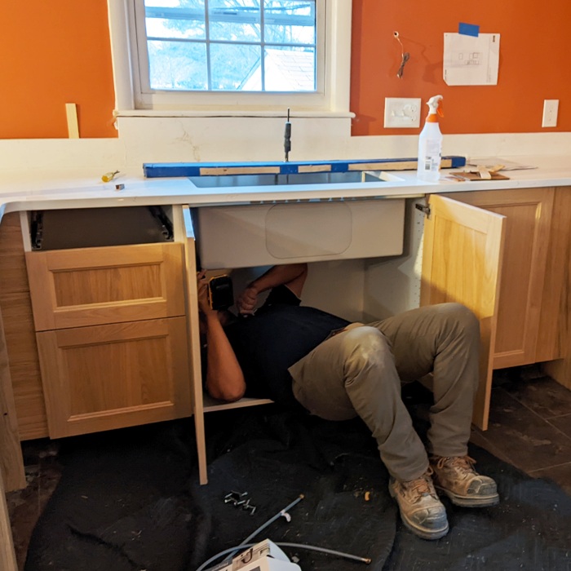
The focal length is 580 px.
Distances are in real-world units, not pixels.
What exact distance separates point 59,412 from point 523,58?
2207 millimetres

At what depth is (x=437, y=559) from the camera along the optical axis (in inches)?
52.1

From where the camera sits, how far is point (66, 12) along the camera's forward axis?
1.89m

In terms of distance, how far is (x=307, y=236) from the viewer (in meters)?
1.72

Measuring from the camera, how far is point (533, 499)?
150cm

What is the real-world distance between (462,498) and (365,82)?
153cm

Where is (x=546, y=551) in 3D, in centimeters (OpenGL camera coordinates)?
(60, -61, -134)

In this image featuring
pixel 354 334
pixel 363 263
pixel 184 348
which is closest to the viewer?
pixel 354 334

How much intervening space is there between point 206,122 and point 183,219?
68 centimetres

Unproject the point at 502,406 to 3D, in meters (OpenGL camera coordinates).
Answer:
(0.74, -0.41, -1.98)

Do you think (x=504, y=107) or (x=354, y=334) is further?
(x=504, y=107)

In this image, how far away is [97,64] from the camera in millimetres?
1951

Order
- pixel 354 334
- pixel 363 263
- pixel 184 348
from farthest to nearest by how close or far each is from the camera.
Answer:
pixel 363 263, pixel 184 348, pixel 354 334

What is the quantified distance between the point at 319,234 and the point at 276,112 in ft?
2.18

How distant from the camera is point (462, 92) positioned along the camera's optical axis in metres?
2.36

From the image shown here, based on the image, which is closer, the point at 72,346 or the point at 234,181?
the point at 72,346

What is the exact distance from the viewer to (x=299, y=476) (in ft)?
5.24

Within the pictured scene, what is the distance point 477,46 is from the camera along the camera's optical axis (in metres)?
2.32

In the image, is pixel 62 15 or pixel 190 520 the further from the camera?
pixel 62 15

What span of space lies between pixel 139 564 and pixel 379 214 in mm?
1151

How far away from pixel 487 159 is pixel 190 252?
1.52m

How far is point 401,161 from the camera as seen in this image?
84.9 inches

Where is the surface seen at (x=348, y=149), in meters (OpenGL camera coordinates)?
(0.25, 0.53, -2.26)
